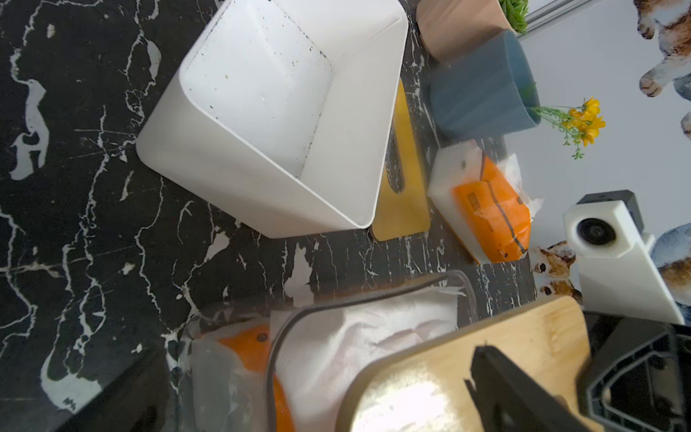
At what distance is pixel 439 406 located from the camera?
12.9cm

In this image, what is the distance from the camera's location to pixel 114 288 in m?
0.168

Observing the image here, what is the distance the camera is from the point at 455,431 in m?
0.133

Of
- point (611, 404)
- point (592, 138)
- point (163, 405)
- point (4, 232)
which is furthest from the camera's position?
point (592, 138)

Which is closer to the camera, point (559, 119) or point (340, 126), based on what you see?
point (340, 126)

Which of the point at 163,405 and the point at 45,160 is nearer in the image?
the point at 163,405

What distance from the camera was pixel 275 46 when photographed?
27.7 centimetres

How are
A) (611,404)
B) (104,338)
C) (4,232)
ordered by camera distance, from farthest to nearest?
1. (611,404)
2. (104,338)
3. (4,232)

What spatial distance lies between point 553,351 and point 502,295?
42.3 cm

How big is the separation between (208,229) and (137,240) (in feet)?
0.142

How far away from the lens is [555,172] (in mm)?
731

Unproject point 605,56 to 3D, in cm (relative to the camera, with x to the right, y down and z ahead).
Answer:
(54.8, -31.8, 67.2)

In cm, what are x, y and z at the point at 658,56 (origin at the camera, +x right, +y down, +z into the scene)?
(60.1, -28.9, 61.8)

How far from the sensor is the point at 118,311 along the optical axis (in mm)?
169

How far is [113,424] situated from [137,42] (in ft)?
0.687

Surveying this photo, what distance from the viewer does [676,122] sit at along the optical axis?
606 millimetres

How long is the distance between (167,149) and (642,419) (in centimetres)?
32.1

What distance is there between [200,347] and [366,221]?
0.121 metres

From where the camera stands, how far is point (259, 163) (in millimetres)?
148

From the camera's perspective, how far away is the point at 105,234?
0.168 meters

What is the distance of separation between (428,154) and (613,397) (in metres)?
0.310

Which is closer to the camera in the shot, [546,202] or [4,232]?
[4,232]

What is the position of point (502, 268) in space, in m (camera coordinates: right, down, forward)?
(0.282, 0.084, 0.596)
